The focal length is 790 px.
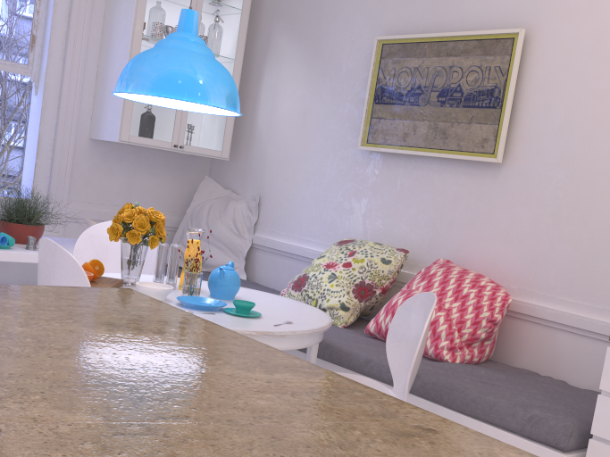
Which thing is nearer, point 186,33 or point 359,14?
point 186,33

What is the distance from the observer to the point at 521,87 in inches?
149

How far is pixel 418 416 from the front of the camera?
116cm

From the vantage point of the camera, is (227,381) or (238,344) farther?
(238,344)

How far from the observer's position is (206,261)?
5201 mm

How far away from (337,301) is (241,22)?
2232 mm

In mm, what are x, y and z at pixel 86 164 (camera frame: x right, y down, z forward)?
(-1401, -407, 5100)

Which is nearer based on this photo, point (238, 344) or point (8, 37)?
point (238, 344)

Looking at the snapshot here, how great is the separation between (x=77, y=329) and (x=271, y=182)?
3.81 meters

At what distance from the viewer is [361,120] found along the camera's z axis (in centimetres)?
459

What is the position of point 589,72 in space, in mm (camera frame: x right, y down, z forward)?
(1253, -686, 3533)

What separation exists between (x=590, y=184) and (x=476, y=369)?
962 mm

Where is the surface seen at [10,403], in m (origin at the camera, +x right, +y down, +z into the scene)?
(-0.35, 0.21, 0.94)

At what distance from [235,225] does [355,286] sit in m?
1.49

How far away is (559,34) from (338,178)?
154cm

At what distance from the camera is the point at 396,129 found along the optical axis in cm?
429

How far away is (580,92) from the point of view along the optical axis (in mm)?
3553

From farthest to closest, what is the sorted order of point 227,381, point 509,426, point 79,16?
point 79,16, point 509,426, point 227,381

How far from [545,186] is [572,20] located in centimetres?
75

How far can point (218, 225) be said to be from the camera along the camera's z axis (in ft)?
17.3

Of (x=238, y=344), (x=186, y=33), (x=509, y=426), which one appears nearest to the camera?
(x=238, y=344)

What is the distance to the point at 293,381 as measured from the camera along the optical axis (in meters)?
1.26

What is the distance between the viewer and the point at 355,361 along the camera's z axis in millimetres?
3390
